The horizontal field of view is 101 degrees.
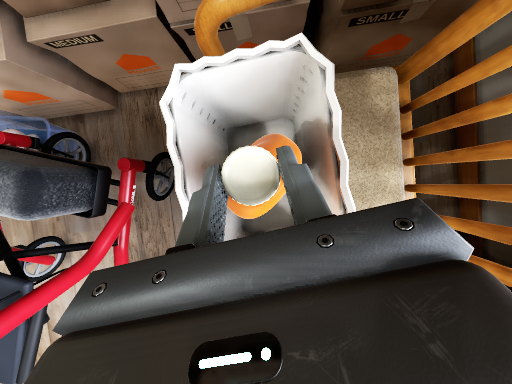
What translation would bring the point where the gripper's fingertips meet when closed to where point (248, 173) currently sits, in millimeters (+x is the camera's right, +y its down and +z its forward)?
(-1, 6, -17)

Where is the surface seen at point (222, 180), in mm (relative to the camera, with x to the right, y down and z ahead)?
(-22, -7, 137)

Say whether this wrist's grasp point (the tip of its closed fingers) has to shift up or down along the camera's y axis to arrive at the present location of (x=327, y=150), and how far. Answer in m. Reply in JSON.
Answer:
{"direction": "up", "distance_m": 0.028}

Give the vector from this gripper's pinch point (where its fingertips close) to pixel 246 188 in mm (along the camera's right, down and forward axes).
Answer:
(-3, 15, -16)

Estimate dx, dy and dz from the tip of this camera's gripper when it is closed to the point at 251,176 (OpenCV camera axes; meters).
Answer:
(0.001, 0.007, -0.017)

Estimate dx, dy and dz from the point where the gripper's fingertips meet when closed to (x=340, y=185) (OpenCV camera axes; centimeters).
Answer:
(8.9, 1.1, 6.4)

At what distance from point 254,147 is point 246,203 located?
3.6 centimetres

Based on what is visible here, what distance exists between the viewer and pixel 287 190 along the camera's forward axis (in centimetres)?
11.0

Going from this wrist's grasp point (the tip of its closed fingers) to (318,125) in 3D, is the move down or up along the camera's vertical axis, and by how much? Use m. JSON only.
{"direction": "up", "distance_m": 0.061}

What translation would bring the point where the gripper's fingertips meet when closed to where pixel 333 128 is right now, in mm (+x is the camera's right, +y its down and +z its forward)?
(81, -46, 61)

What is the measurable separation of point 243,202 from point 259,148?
0.117ft

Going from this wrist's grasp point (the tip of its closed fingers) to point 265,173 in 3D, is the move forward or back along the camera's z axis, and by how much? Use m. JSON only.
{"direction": "back", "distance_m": 0.018}

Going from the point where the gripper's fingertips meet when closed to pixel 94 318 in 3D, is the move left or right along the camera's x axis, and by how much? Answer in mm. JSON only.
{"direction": "left", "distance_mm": 41}

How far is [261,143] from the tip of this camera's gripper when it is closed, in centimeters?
4.8

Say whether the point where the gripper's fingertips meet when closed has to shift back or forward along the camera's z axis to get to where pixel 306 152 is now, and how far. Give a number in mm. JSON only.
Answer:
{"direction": "forward", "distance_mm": 190}

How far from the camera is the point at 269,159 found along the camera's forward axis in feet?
0.436

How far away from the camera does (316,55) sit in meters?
0.209

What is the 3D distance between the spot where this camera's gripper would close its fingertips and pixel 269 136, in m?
0.069

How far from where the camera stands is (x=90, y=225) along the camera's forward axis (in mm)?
1008

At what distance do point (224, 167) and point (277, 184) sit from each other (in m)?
0.035
